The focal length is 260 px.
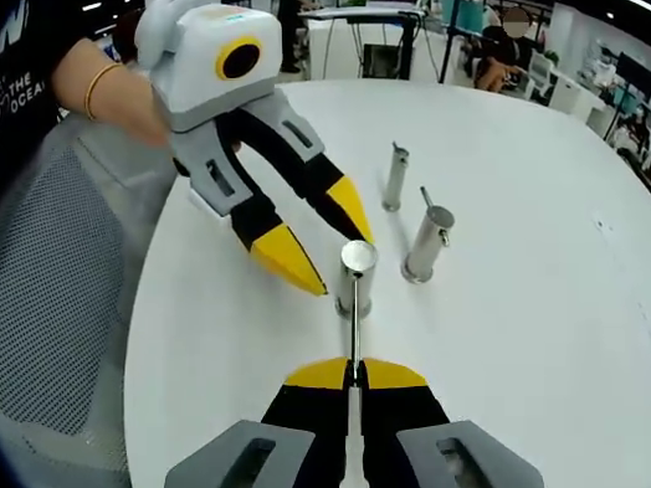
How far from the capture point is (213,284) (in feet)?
0.658

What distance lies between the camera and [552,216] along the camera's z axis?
237 mm

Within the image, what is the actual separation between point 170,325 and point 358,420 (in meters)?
0.156

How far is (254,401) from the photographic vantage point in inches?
5.72

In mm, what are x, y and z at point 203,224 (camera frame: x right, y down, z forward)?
(-123, -20, 243)

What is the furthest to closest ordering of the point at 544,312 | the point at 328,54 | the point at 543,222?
the point at 328,54 → the point at 543,222 → the point at 544,312

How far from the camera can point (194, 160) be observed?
5.12 inches

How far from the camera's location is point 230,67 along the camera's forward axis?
0.105m

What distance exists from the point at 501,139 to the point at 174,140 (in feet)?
1.503

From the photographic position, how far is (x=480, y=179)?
0.903ft

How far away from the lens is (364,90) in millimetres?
457

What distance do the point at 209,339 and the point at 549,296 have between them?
294 mm

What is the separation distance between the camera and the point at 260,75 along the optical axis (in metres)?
0.128

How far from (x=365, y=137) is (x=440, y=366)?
29.0 cm

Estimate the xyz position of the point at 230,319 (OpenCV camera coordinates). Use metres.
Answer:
(-0.071, 0.056, 0.182)

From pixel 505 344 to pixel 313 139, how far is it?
0.206m

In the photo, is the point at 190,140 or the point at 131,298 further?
the point at 131,298

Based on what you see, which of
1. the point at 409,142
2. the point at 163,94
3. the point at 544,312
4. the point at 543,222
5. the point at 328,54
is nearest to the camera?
the point at 163,94

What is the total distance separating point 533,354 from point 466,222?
0.466ft

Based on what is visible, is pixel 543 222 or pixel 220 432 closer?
pixel 220 432

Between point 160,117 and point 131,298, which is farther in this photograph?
point 131,298

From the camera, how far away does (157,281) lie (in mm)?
203

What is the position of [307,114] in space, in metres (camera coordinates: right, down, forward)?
(-0.031, -0.205, 0.382)
